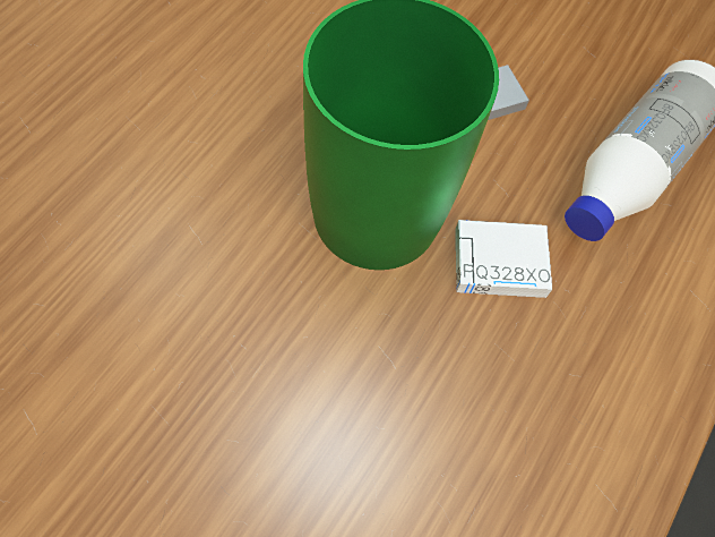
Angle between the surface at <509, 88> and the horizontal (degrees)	0 degrees
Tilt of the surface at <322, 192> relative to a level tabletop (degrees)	88 degrees
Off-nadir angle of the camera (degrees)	26 degrees
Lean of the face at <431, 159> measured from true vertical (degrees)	0 degrees
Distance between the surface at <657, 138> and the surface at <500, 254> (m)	0.13 m
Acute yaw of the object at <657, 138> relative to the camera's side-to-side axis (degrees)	49 degrees
